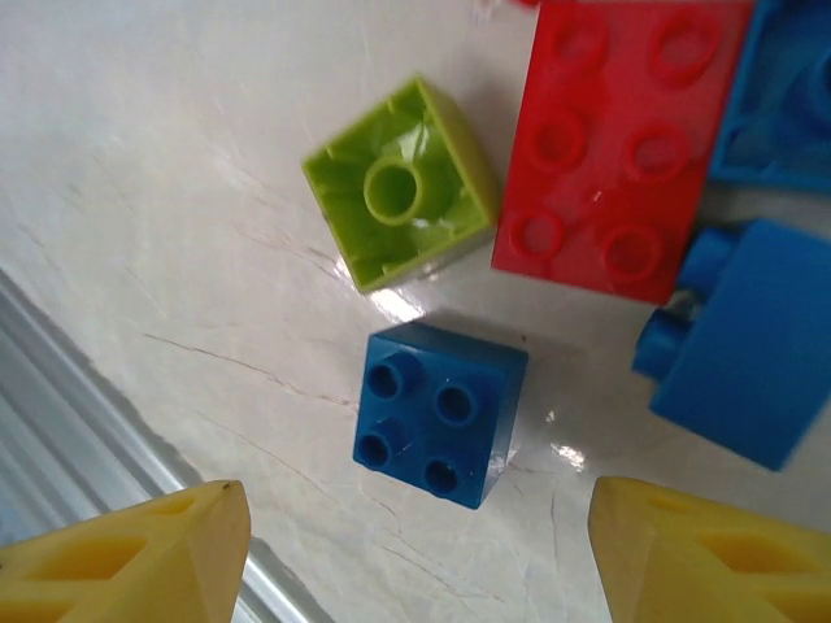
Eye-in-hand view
1. Moving sideways at a steady speed, the red lego at column 621, row 143 would exit the picture slowest by heading which way, left or right? Format: JSON
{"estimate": "left"}
2. To close up the packing gap between the gripper and the metal rail at column 52, row 390, which direction should the metal rail at column 52, row 390 be pushed, as seen from the camera, left or right? Format: JSON
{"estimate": "right"}
3. If the photo is revealed on screen with a downward wipe, which of the metal rail at column 52, row 390 or the upturned lime lego at column 403, row 182 shows up first? Format: JSON
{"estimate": "the upturned lime lego"}
4. If the image were flipped vertically, which would be further left, the metal rail at column 52, row 390 or the upturned lime lego at column 403, row 182? Format: JSON
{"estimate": "the metal rail"}
5. Using a heat-style depth colormap where near is light and far is dark, would the metal rail at column 52, row 390 or the upturned lime lego at column 403, row 182 be the lighter patch? Answer the metal rail at column 52, row 390 or the upturned lime lego at column 403, row 182. Format: JSON
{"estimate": "the upturned lime lego"}
6. Suppose both were swapped for identical balls at the same spots. Which ball would appear larger, the red lego at column 621, row 143 or the metal rail at column 52, row 390? Format: JSON
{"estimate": "the red lego"}
